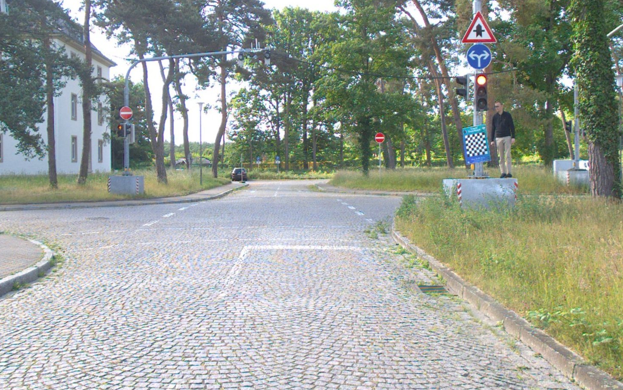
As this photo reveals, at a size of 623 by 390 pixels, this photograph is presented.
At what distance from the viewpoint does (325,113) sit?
4849cm

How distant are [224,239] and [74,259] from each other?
332 cm

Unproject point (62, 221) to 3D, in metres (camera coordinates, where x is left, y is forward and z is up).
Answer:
(7.39, 20.37, -0.76)

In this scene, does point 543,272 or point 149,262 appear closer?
point 543,272

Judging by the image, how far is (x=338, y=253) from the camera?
485 inches

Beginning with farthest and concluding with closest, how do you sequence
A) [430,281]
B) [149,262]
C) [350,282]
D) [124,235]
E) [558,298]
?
[124,235], [149,262], [430,281], [350,282], [558,298]

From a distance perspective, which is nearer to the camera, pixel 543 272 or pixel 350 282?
pixel 543 272

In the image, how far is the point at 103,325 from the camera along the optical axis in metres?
6.80

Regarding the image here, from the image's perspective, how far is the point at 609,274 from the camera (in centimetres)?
578

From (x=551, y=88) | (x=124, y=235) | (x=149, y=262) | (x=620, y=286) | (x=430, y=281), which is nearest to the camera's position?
(x=620, y=286)

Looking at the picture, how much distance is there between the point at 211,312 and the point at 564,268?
398 centimetres

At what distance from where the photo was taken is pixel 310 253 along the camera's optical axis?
12.3 meters

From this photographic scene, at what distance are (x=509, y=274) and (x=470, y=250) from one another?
2.14 metres

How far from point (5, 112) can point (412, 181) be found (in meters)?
22.1

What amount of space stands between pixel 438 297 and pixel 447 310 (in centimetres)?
76

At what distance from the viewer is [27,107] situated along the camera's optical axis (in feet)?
91.8

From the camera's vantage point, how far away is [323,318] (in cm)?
696

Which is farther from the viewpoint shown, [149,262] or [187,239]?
[187,239]

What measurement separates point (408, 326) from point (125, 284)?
4.22 meters

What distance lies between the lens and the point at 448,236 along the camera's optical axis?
1213 cm

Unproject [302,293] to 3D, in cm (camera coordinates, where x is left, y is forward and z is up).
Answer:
(11, 842, -114)

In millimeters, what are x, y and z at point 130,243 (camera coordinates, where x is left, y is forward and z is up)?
(3833, 14605, -982)

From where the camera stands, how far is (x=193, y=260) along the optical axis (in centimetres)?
1140
